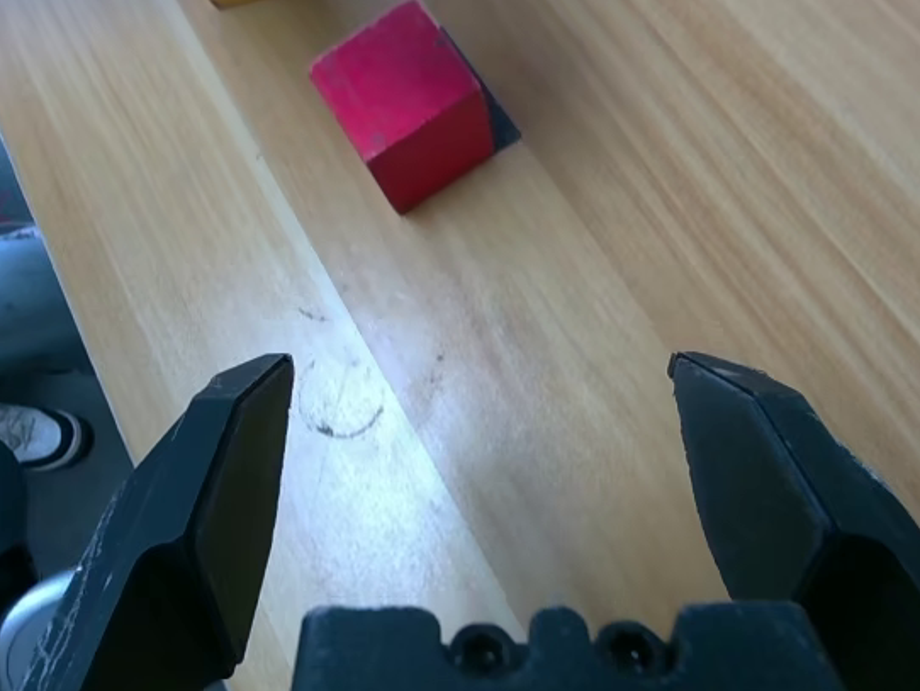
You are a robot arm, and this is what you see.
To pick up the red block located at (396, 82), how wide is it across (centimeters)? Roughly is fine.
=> 4 centimeters or so.
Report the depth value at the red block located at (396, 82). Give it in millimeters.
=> 196 millimeters or so.
